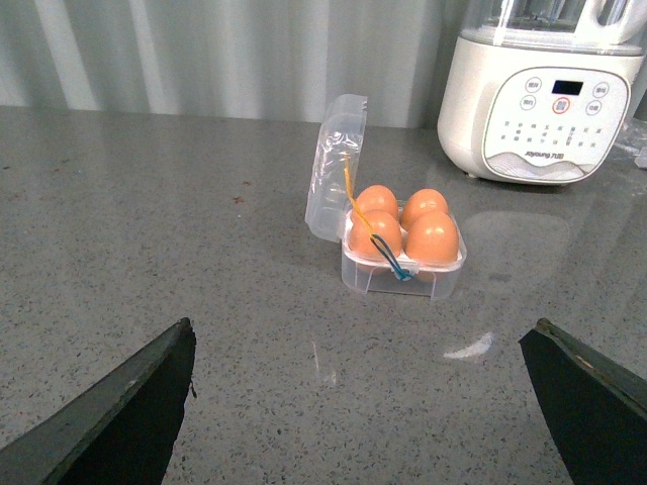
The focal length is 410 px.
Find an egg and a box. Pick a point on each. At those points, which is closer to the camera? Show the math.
Egg: pixel (428, 199), depth ≈ 34.8 cm
Box: pixel (340, 140), depth ≈ 27.4 cm
Compare the depths: 27.4 < 34.8
Answer: box
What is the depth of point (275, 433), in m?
0.223
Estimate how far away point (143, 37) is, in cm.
68.1
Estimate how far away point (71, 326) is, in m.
0.283
